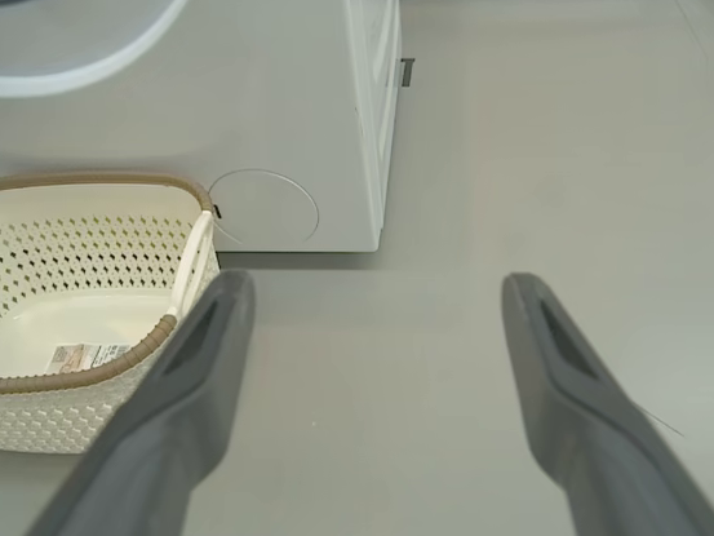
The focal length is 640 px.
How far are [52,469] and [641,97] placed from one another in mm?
757

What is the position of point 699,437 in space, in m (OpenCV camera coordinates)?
(0.258, 0.128, 0.488)

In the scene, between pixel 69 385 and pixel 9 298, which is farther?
pixel 9 298

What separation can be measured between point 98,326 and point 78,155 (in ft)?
0.545

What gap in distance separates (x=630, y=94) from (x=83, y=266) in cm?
67.2

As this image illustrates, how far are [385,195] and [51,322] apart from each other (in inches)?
13.80

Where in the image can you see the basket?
(20,324)

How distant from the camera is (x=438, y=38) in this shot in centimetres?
93.4

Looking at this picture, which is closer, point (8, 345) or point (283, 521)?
point (283, 521)

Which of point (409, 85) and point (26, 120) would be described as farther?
point (409, 85)

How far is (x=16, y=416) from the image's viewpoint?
43.0cm

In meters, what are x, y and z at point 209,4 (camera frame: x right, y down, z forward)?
(-0.103, -0.183, 0.430)

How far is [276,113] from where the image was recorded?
49.5cm

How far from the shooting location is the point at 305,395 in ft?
1.769

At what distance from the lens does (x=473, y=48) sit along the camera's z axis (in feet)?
2.961

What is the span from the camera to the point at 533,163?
720 millimetres

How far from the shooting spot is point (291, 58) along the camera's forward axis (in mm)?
458

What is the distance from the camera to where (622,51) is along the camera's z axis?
0.867m
